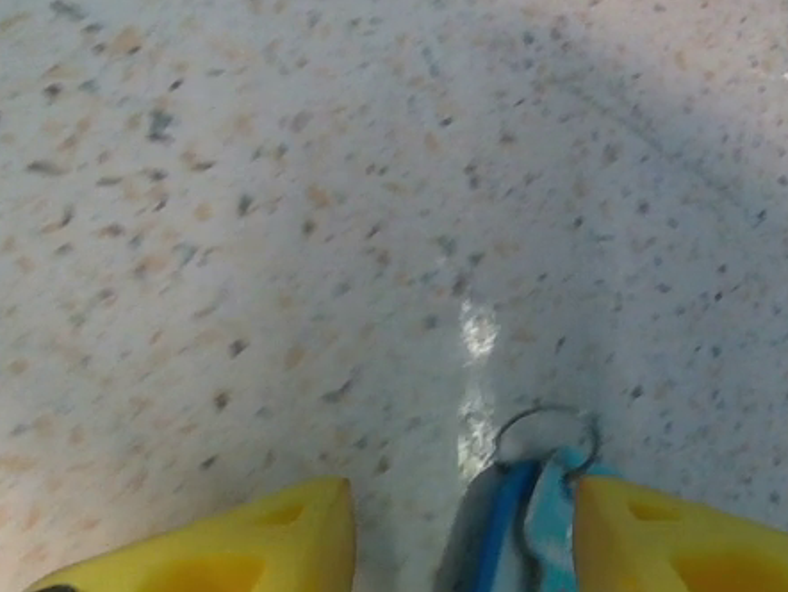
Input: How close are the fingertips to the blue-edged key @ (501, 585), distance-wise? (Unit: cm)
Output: Around 2.9 cm.
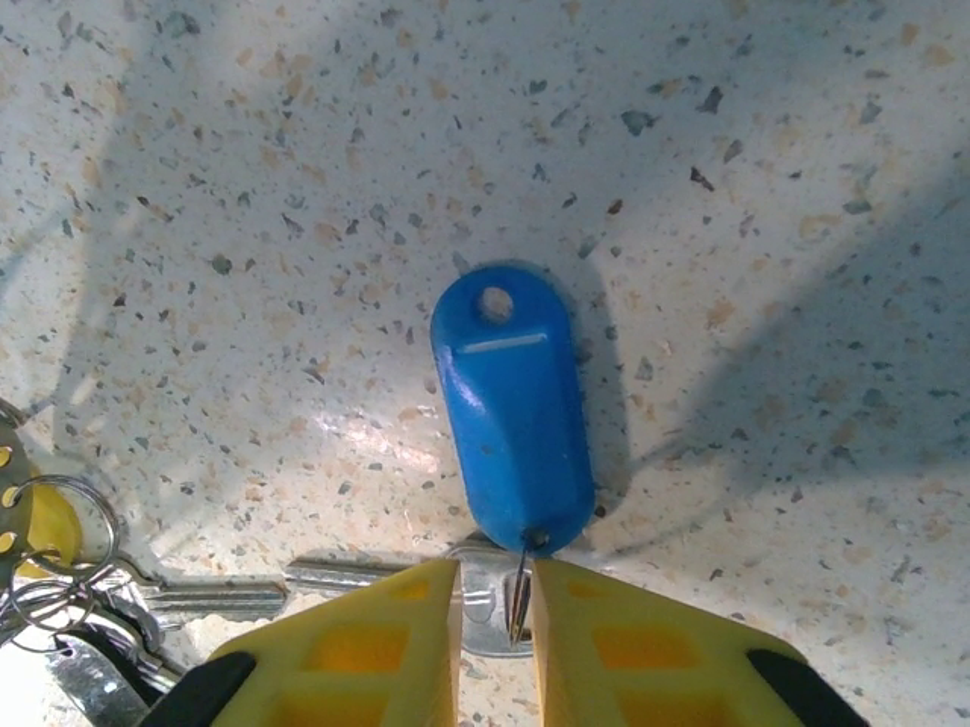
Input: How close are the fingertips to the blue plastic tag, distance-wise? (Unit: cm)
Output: Around 2.9 cm.
